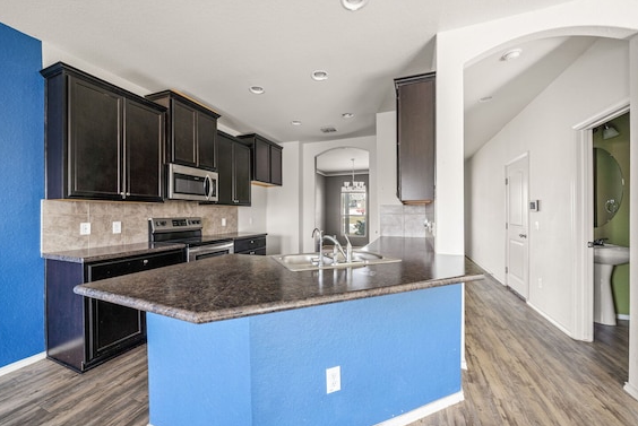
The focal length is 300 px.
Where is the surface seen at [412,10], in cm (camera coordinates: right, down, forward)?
(62, -135, 208)

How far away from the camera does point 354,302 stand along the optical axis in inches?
59.0

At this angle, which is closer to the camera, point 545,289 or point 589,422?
point 589,422

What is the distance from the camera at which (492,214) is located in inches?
220

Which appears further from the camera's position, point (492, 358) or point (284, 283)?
point (492, 358)

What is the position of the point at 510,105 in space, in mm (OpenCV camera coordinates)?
(2368, -1326, 3857)

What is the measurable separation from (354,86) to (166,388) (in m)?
3.13

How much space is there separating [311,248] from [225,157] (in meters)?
2.41

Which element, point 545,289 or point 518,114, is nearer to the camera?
point 545,289

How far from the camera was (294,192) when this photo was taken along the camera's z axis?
18.4 feet

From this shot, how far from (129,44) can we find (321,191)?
846 cm

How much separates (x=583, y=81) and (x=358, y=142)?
320 centimetres

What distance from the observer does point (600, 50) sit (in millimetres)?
2504

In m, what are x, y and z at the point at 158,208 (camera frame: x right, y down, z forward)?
(-1.80, -0.05, 3.36)

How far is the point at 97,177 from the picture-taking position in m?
2.42

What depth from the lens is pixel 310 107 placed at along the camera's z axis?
3985mm

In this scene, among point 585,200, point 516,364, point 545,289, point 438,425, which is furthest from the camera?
point 545,289

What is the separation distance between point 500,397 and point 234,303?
1.89m

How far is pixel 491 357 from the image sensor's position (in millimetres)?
2458

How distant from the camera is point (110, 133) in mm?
2515

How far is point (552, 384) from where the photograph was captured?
2090 millimetres

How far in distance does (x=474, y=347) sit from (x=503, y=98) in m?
2.78

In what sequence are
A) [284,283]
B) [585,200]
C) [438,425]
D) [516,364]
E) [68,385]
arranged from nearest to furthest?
[284,283], [438,425], [68,385], [516,364], [585,200]
